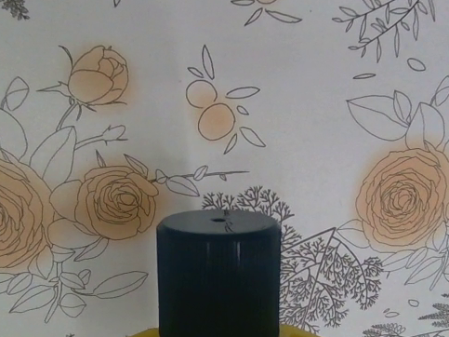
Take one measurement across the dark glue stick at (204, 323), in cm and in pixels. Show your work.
Physical size ≈ 2.3 cm
Edges: (159, 323), (278, 323)
Apparent size = 278 - 159 = 119 px
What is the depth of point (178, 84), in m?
0.114
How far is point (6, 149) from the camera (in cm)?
11.3
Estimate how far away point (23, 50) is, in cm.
10.6
